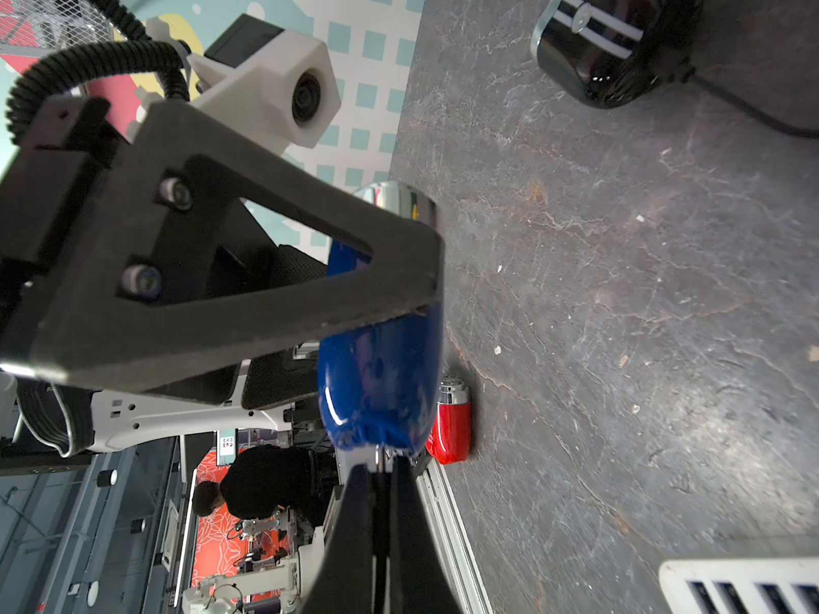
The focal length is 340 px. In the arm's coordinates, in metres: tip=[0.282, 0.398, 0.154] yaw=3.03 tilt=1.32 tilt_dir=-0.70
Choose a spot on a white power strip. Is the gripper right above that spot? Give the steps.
White power strip: pixel (767, 595)
Going straight down, the gripper lands at: (718, 447)
Error right in the image ≈ 0.025 m
Error up in the image ≈ -0.029 m
Image right, in the arm's axes = (cos(yaw), sin(yaw)) = (cos(3.03), sin(3.03)) = (-0.994, 0.111)
Image up, in the arm's axes = (-sin(yaw), cos(yaw)) = (-0.111, -0.994)
Move = error right × image right + error up × image up = 0.025 × (-0.994, 0.111) + (-0.029) × (-0.111, -0.994) = (-0.022, 0.032) m
Target = tip + move = (0.282, 0.398) + (-0.022, 0.032) = (0.260, 0.430) m
Length of the move = √((-0.022)² + 0.032²) = 0.039 m
Lined up (within 0.02 m)? 0.039 ≥ 0.02, so no
